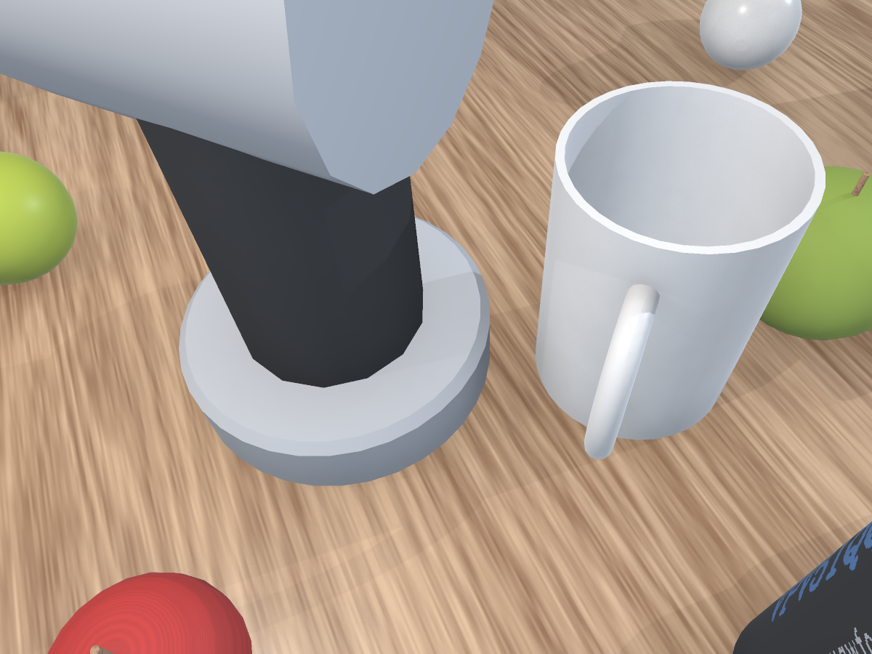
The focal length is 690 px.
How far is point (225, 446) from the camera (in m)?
0.297
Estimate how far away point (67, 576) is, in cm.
26.8
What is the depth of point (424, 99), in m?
0.180
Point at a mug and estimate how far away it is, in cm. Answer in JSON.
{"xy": [700, 296], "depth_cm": 21.2}
